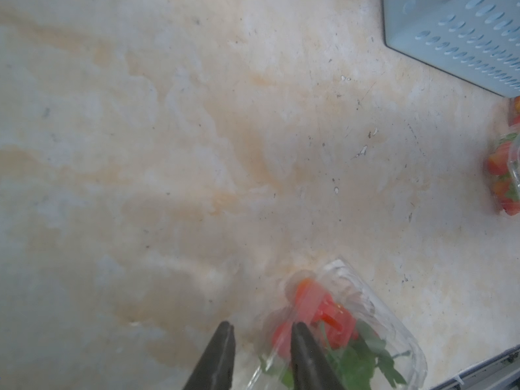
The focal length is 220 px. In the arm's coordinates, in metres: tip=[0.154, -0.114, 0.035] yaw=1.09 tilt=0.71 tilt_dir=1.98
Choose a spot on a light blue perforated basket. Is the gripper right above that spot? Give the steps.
Light blue perforated basket: pixel (492, 40)
Spot straight below the gripper: (233, 306)
Gap right in the picture ≈ 0.202 m
Gap up in the picture ≈ 0.174 m
Picture right, in the arm's axes = (cos(yaw), sin(yaw)) = (cos(1.09), sin(1.09)) = (0.462, 0.887)
Picture up, in the arm's axes = (-sin(yaw), cos(yaw)) = (-0.887, 0.462)
Move = gap right * picture right + gap up * picture up = 0.202 * (0.462, 0.887) + 0.174 * (-0.887, 0.462) = (-0.061, 0.260) m
Goal = tip + move = (0.154, -0.114) + (-0.061, 0.260) = (0.093, 0.146) m
Distance to move = sqrt((-0.061)^2 + 0.260^2) = 0.267 m
Lined up (within 0.02 m)? 0.267 >= 0.02, so no
